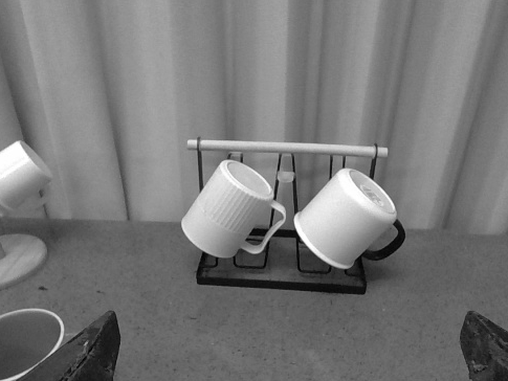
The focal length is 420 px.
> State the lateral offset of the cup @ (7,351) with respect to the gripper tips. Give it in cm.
left by 22.1
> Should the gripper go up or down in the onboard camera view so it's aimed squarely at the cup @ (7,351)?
down
